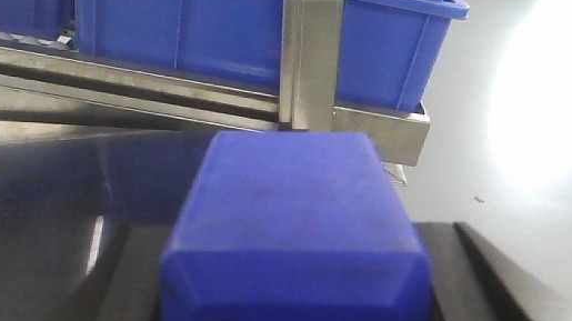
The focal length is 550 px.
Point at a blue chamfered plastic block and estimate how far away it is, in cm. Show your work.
Location: (295, 263)
Edges: (161, 264), (429, 264)
Span in the image = 429 - 161 = 268 px
True span ~ 3.8 cm
Depth = focal length * true span / span in the image = 550 * 3.8 / 268 = 7.8 cm
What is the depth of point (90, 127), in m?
0.630
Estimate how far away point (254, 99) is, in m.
0.676
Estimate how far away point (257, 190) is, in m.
0.095
